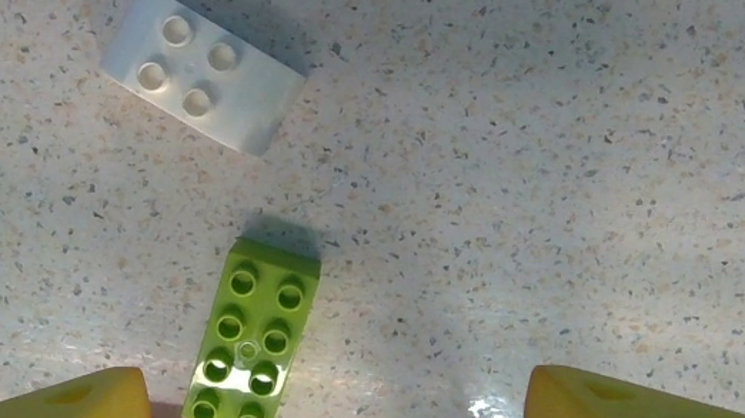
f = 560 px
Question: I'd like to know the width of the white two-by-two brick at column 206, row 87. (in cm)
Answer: About 3.1 centimeters.

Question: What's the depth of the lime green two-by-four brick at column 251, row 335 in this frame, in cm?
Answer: About 18.7 centimeters.

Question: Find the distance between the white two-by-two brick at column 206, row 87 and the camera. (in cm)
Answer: About 17.4 centimeters.

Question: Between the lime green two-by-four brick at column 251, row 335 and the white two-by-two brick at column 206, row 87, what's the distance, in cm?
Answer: About 8.3 centimeters.

